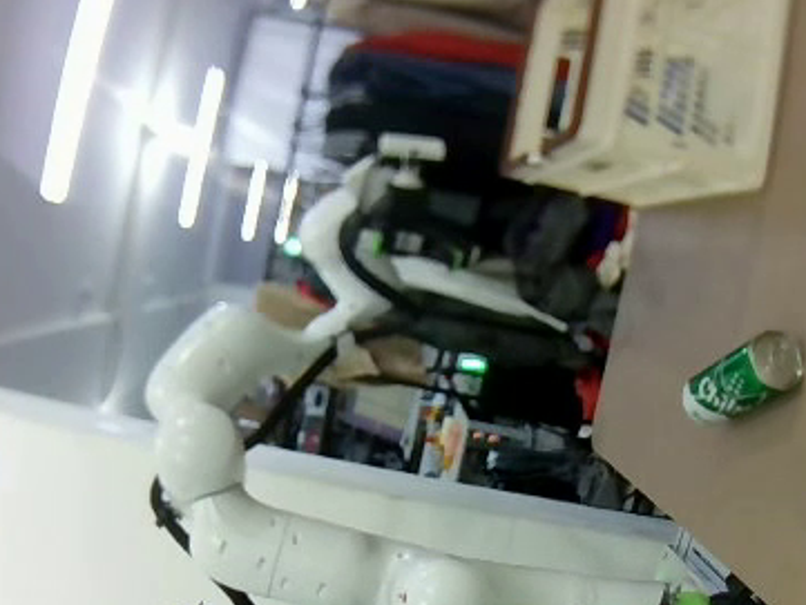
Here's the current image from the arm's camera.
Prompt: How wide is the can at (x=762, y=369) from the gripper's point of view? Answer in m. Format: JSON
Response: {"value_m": 0.05}

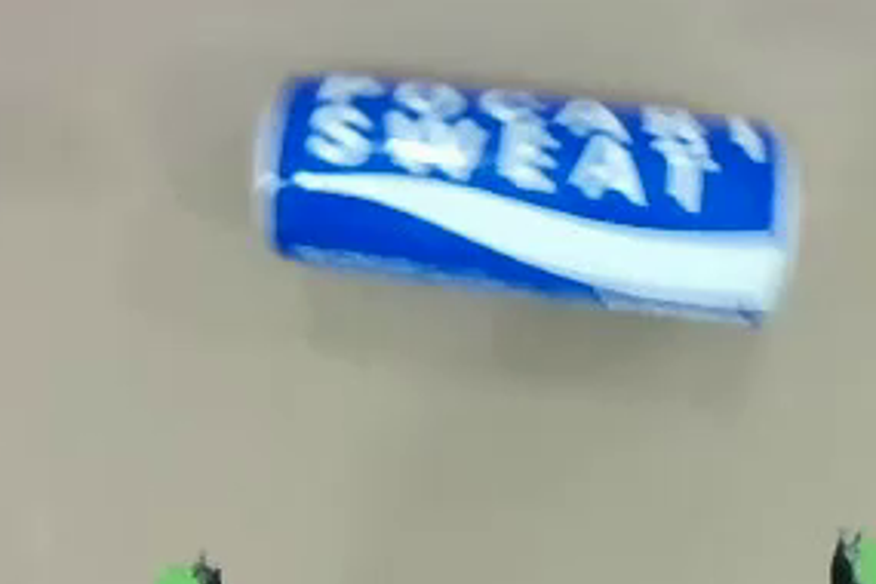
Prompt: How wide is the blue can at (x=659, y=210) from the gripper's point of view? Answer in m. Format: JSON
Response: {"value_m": 0.05}

